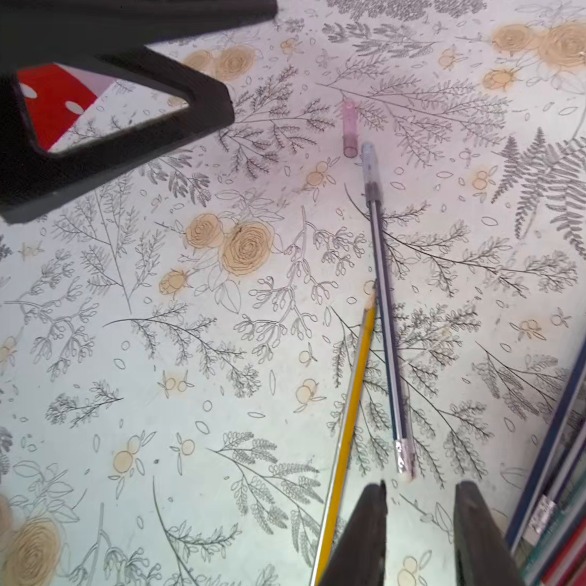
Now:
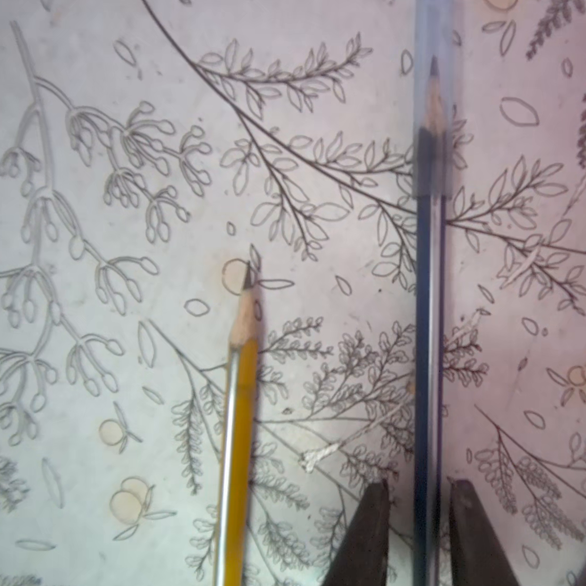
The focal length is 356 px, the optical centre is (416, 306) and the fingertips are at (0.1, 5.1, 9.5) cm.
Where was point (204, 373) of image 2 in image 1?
[350, 328]
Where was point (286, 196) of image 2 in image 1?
[393, 256]
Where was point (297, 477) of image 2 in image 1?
[387, 378]
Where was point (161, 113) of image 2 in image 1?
[349, 230]
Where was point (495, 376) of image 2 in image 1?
[484, 327]
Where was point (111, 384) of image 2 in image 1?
[309, 334]
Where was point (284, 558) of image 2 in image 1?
[376, 424]
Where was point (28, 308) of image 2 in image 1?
[281, 303]
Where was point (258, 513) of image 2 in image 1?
[366, 397]
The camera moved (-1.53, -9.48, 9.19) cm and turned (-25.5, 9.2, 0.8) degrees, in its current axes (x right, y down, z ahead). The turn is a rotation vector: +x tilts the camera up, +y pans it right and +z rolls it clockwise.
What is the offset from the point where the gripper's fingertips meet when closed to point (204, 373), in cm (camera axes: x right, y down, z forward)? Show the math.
Same point in image 1: (350, 328)
Lens distortion: small
Corrected for the turn = (350, 328) rotated by (25.5, -9.2, -0.8) degrees = (279, 161)
Disparity in y = 161 − 373 = -212 px
Pixels from centre = 161 − 306 = -145 px
Depth = (focal length × move down − pixels from centre × move ahead) ÷ disparity = (356 × (-9.48) − (-145) × 9.19) ÷ (-212) = (-3374.88 − (-1332.55)) ÷ (-212) = -2042.33 ÷ (-212) = 9.6 cm
Right of the camera = (x − centre x) × depth ÷ focal length = (204 − 416) × 9.6 ÷ 356 = -5.7 cm
Down from the camera = (y − centre y) × depth ÷ focal length = (373 − 306) × 9.6 ÷ 356 = 1.8 cm
Offset = (right, down, depth) − fingertips = (-5.7, 1.8, 9.6) − (0.1, 5.1, 9.5) = (-5.8, -3.3, 0.1) cm
If I closed now, would that point be between the fingertips? no
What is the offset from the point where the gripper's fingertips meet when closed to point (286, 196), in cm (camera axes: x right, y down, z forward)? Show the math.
Same point in image 1: (393, 256)
Lens distortion: small
Corrected for the turn = (393, 256) rotated by (25.5, -9.2, -0.8) degrees = (321, 67)
Disparity in y = 67 − 196 = -129 px
Pixels from centre = 67 − 306 = -239 px
Depth = (focal length × move down − pixels from centre × move ahead) ÷ disparity = (356 × (-9.48) − (-239) × 9.19) ÷ (-129) = (-3374.88 − (-2196.41)) ÷ (-129) = -1178.47 ÷ (-129) = 9.1 cm
Right of the camera ≈ -3.3 cm
Down from the camera ≈ -2.6 cm
Offset = (right, down, depth) − fingertips = (-3.3, -2.6, 9.1) − (0.1, 5.1, 9.5) = (-3.4, -7.7, -0.4) cm
If I closed now, would that point be between the fingertips? no
